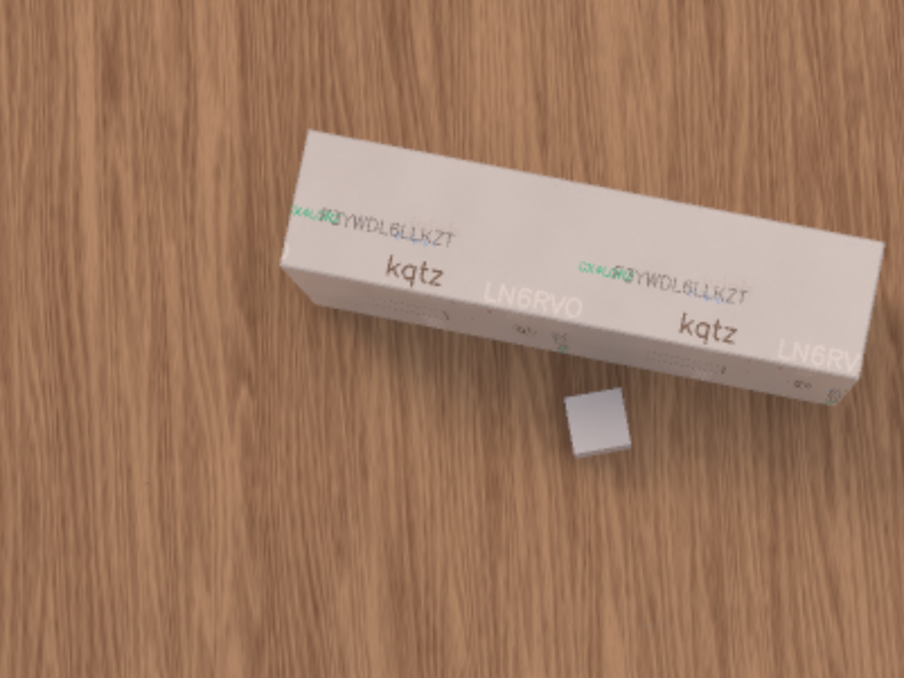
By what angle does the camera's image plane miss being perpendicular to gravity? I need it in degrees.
9

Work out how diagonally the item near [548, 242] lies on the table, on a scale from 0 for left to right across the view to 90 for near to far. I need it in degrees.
12

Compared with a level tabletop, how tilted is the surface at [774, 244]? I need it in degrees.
0

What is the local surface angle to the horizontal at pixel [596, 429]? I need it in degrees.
0

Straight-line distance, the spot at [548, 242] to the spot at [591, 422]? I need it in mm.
94

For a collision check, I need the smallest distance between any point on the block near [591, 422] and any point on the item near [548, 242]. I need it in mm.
11

